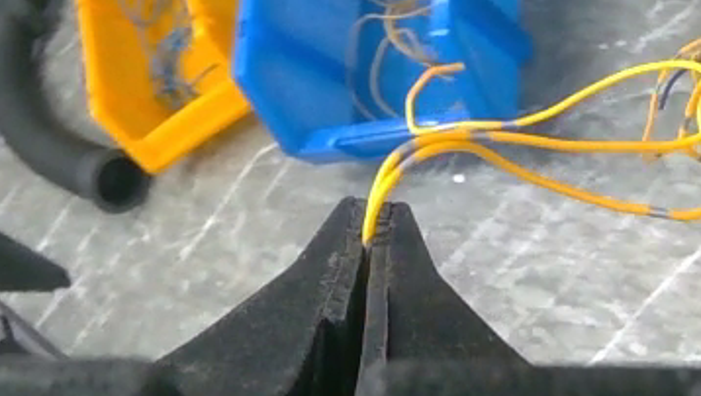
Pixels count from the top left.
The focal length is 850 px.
The actual distance between the spot at x=339, y=165 and the spot at x=633, y=185 is close to 21 cm.
The segment joining the spot at x=535, y=269 and the spot at x=110, y=71 has a length of 37 cm.
In camera coordinates, the spot at x=369, y=55 has a depth of 60 cm.
